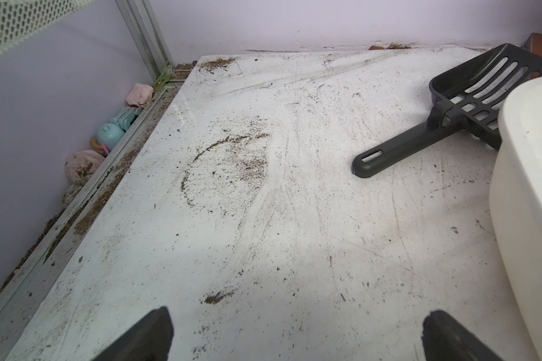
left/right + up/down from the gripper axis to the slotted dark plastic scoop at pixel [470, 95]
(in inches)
It's 7.7 in right and 1.2 in up.
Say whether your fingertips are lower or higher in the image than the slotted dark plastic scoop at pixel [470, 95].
In the image, the fingertips appear lower than the slotted dark plastic scoop at pixel [470, 95].
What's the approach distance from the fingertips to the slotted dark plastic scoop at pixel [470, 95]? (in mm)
Looks like 245 mm.
